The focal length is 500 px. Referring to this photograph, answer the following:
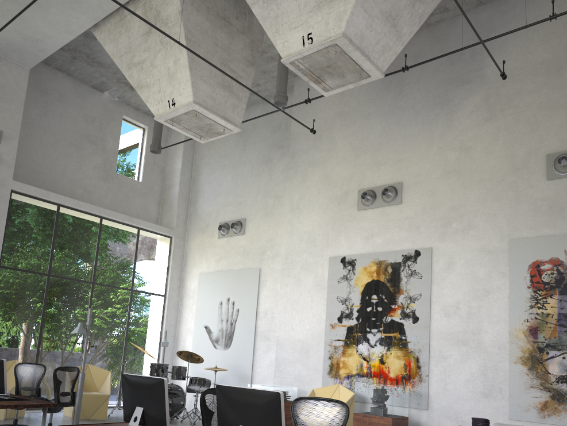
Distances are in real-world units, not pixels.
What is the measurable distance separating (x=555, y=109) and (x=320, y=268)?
5.33 metres

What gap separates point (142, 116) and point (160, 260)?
69.4 ft

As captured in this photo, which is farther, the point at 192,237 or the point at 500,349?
the point at 192,237

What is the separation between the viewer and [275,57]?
1252cm

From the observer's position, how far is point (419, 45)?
11.1 m

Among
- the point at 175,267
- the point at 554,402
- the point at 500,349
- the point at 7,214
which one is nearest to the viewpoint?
the point at 554,402

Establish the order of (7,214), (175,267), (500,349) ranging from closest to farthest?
(500,349), (7,214), (175,267)

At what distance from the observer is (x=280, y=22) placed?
26.1 ft

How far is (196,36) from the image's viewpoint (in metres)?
9.37

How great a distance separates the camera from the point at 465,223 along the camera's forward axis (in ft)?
30.6

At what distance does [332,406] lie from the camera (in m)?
4.58

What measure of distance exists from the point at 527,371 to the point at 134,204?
11222mm

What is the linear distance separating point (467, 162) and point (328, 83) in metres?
3.20

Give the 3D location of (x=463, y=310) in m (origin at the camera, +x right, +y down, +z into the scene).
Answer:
(3.23, 1.73, 8.85)

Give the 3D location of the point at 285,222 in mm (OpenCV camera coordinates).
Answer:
(55, 244, 12169)

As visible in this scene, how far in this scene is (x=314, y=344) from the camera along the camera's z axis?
10.7 m

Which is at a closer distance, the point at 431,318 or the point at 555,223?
the point at 555,223

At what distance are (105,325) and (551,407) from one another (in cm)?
2716

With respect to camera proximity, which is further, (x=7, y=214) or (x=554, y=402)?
(x=7, y=214)

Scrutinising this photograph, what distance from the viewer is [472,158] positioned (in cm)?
960

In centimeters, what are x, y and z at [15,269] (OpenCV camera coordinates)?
(-603, 128, 1133)

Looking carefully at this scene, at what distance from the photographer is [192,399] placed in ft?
43.4

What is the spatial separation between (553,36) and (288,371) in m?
8.16
